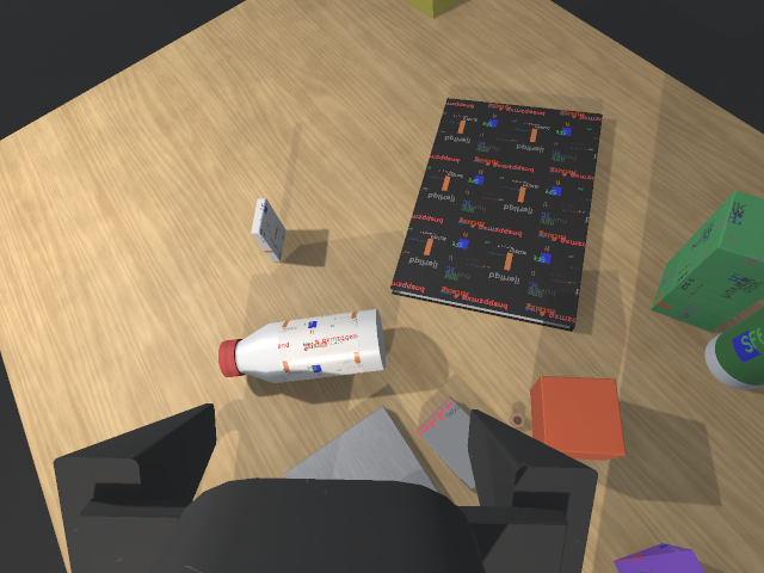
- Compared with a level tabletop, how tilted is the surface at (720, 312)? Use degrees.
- 90°
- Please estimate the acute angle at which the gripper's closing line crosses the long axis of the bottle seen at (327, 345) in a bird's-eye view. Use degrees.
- 6°
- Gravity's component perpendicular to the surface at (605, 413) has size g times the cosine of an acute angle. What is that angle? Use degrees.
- 0°
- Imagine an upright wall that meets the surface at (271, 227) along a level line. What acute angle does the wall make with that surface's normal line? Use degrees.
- 90°
